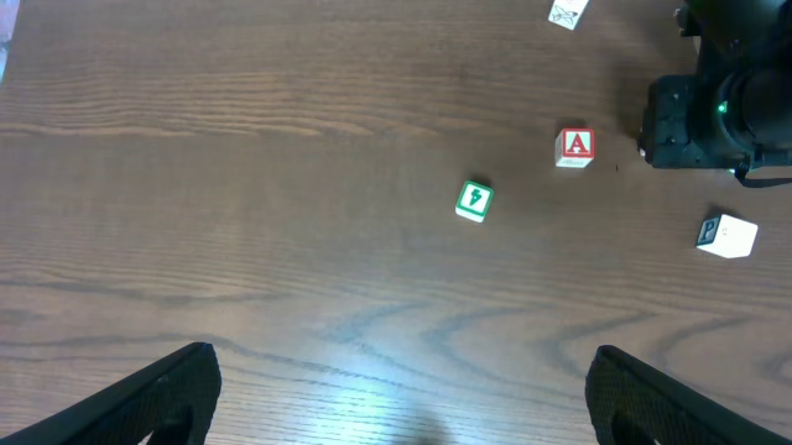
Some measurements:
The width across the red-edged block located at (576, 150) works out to 1.4 inches.
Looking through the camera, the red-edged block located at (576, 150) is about 15.2 inches away.
